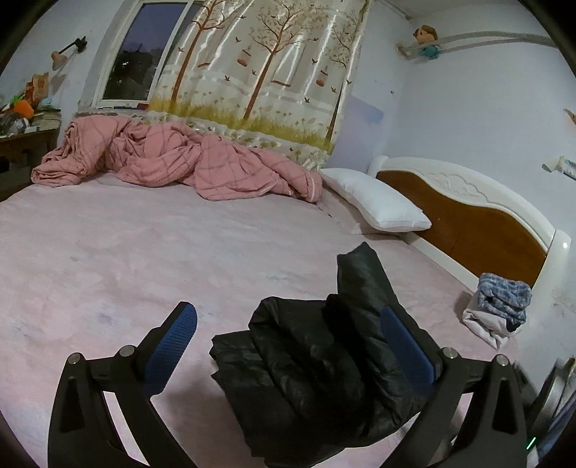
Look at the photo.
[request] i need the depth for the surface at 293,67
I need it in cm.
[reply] 103.1 cm
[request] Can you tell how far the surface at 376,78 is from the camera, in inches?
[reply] 48.9 in
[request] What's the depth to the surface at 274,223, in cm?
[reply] 81.6 cm
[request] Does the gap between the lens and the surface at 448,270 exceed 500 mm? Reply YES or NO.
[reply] YES
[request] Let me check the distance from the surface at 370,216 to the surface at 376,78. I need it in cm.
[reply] 120.7 cm
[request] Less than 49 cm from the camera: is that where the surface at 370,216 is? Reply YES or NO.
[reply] NO
